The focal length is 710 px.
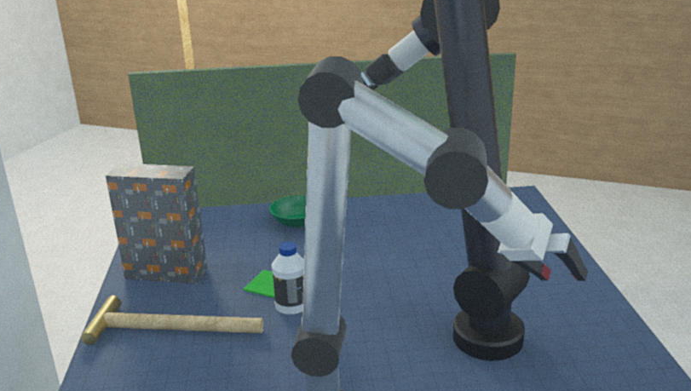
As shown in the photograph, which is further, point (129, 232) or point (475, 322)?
point (129, 232)

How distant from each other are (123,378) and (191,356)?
0.356 ft

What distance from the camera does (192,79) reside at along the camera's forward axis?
1782 millimetres

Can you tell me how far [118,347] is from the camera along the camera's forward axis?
3.896 ft

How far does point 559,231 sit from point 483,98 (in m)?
0.61

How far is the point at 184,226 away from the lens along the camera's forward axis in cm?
130.7

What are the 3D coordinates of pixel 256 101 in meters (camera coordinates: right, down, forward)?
(-0.227, -0.240, 1.821)

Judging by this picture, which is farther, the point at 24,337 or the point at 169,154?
the point at 169,154

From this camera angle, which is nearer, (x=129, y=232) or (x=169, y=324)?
(x=169, y=324)

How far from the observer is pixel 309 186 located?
2.747 ft

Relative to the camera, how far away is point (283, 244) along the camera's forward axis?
1.24m

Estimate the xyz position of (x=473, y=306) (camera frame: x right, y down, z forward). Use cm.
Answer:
(19.9, 17.2, 110.4)

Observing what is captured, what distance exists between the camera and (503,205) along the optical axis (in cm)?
74.9

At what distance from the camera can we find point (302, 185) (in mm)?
1931

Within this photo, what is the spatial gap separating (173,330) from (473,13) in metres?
0.72

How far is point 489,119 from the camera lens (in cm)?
101.1

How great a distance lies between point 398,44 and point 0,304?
1026 mm

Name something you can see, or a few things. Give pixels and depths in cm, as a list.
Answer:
- bowl (290, 210): 160.8 cm
- box (158, 222): 131.4 cm
- hammer (164, 322): 121.3 cm
- bottle (288, 279): 122.9 cm
